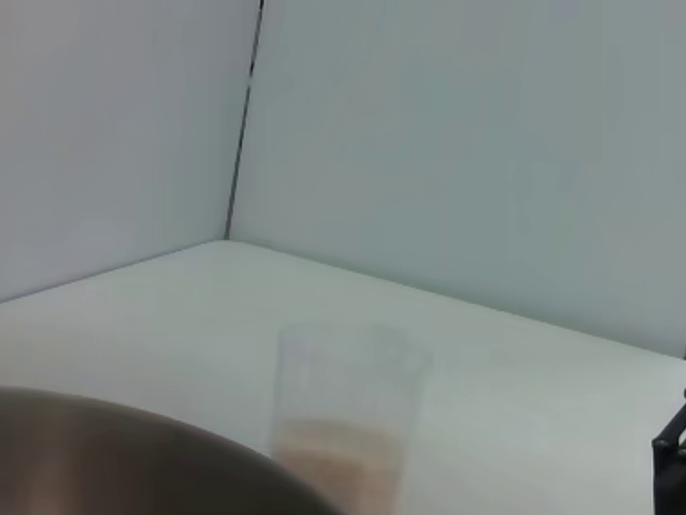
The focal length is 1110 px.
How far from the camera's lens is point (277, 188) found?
0.980 m

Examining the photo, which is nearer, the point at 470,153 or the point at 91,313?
the point at 91,313

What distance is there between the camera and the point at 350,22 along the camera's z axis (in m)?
0.934

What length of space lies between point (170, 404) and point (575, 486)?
0.222 metres

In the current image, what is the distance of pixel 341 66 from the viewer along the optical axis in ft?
3.092

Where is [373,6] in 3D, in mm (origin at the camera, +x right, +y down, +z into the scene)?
(26, -209, 924)

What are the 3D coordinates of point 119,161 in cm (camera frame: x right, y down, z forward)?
(-16.3, -7.1, 80.4)

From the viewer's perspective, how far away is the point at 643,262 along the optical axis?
88.2 cm

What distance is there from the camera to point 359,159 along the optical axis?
3.115 ft

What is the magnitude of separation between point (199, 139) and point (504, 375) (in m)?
0.327

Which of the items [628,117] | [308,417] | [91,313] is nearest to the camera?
[308,417]

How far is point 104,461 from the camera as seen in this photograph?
1.141 ft

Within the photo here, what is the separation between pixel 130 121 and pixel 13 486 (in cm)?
49.6

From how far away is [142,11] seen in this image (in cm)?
78.6

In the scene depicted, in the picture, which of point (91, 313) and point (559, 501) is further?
point (91, 313)

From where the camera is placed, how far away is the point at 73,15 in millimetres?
712

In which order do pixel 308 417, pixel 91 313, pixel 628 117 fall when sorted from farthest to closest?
1. pixel 628 117
2. pixel 91 313
3. pixel 308 417

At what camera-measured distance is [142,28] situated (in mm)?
791

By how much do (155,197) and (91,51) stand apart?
15.7 cm

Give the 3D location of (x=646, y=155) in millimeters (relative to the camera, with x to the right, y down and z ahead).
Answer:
(234, -79, 867)

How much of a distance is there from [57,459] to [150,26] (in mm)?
510

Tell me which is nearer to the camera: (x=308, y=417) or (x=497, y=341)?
(x=308, y=417)

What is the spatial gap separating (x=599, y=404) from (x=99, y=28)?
0.415 meters
